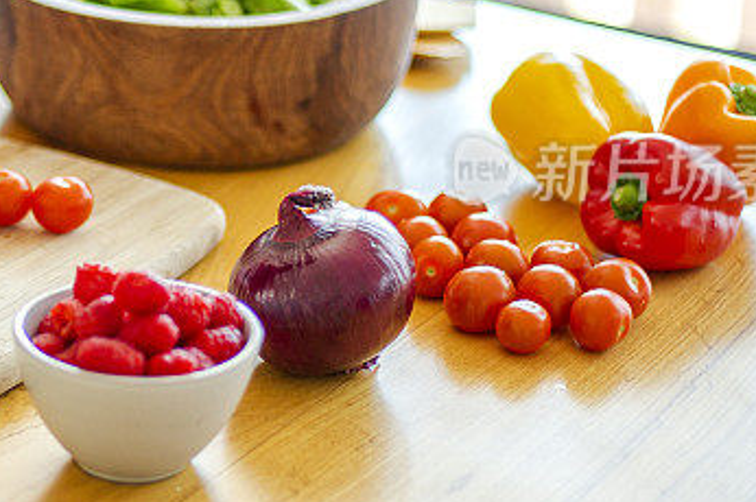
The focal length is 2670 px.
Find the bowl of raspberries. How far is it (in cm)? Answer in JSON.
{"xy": [136, 369], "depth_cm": 123.0}
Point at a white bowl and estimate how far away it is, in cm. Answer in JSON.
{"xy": [132, 404], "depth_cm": 123.0}
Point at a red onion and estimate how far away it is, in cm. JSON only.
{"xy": [326, 284], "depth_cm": 133.1}
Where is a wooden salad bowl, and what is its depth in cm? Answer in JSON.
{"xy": [191, 55], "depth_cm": 158.6}
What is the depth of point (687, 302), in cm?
147.4
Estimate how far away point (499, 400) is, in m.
1.361
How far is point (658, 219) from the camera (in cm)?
149.2
